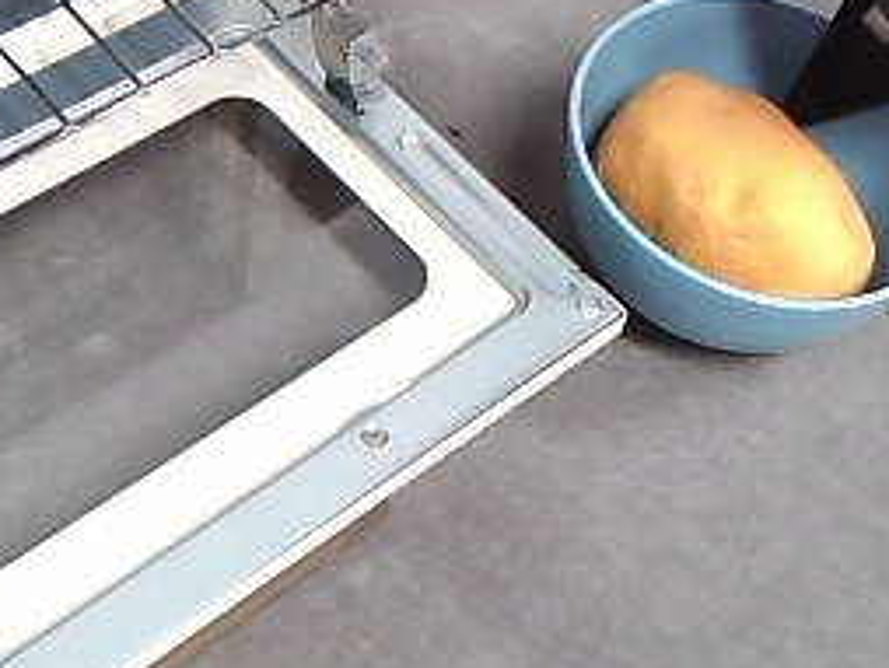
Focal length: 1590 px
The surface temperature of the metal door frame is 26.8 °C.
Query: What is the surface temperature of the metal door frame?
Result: The metal door frame's surface temperature is 26.8 °C.
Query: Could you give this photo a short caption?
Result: A bowl holding a potato-like item sits beside an open oven door with a window.
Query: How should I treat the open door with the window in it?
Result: Don't press down or lean on it.
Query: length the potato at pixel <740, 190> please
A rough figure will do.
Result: 9 cm
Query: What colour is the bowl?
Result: The bowl is blue.
